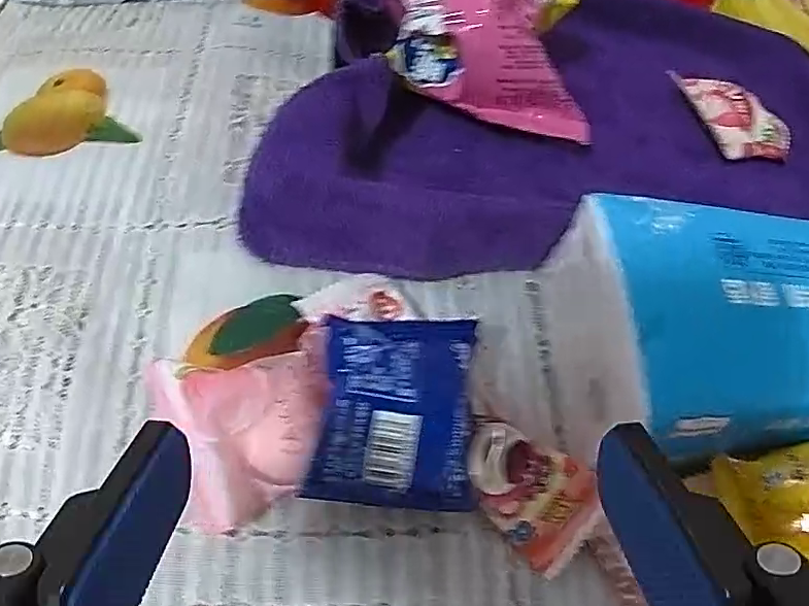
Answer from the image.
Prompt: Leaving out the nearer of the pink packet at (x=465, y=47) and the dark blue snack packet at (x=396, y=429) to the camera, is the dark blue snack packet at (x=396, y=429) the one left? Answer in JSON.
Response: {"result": "no"}

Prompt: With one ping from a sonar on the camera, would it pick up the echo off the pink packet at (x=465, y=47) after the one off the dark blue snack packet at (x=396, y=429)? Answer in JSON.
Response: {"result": "yes"}

